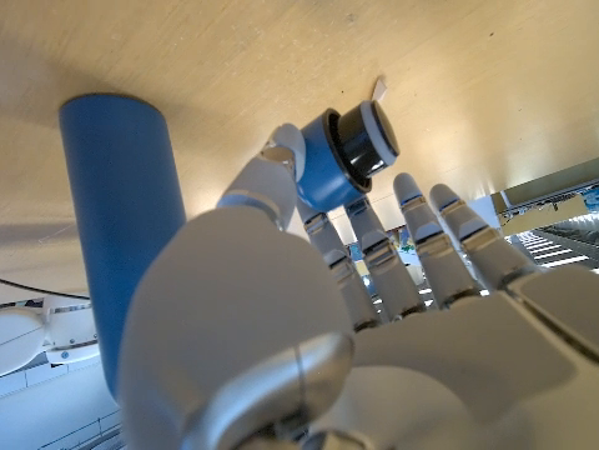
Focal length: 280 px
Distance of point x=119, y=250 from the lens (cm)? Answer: The photo places point x=119, y=250 at a depth of 20.4cm.
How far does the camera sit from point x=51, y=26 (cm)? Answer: Measured from the camera, point x=51, y=26 is 17.4cm away.
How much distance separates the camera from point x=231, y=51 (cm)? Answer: The camera is separated from point x=231, y=51 by 20.6cm.
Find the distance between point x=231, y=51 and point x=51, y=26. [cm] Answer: distance from point x=231, y=51 to point x=51, y=26 is roughly 9.2cm
